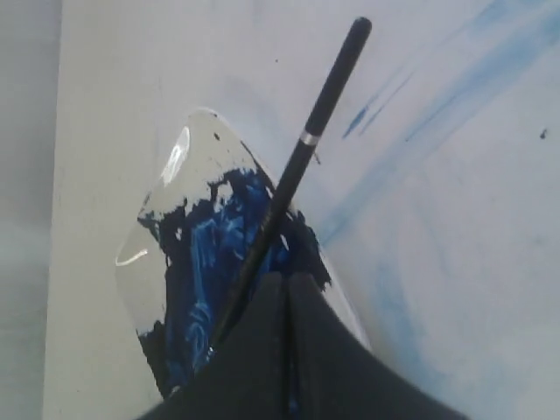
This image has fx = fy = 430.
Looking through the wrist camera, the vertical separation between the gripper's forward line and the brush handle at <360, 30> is 7.4 cm up.
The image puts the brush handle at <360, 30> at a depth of 22.2 cm.
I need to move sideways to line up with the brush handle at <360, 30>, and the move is 4.2 cm to the right.
